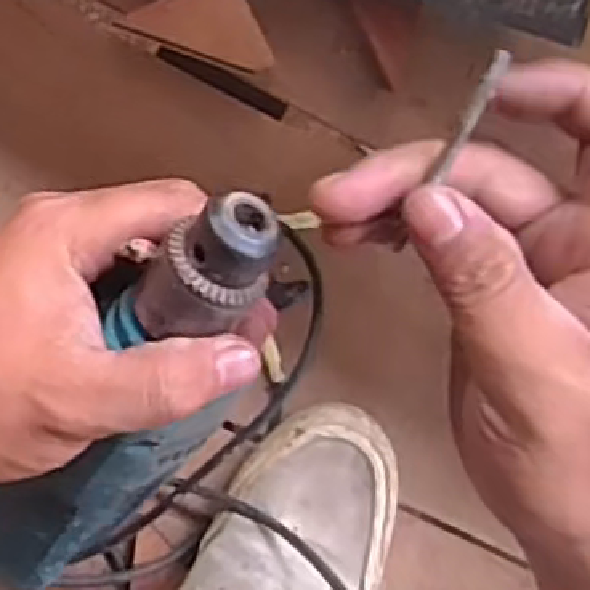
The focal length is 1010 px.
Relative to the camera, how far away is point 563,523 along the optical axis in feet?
0.897

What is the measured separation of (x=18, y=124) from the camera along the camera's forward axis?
59.9 centimetres

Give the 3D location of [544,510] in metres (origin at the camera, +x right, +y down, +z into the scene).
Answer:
(0.064, 0.055, 0.271)

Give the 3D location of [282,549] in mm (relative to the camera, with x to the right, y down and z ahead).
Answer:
(-7, 142, 595)

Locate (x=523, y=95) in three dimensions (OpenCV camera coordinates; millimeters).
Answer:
(60, -53, 262)

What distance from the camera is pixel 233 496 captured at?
2.002 ft

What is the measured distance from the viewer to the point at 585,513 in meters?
0.275

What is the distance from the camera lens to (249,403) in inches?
24.68

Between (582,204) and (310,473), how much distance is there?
36.0 cm

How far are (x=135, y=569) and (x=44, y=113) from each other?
27.9 centimetres

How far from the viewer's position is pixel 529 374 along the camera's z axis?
10.08 inches

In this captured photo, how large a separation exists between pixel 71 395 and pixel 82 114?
0.351 m

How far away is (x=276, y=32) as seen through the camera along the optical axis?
61.1 cm

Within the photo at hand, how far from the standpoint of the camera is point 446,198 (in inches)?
10.67

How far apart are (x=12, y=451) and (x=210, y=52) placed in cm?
35.9

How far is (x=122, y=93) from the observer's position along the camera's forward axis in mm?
611
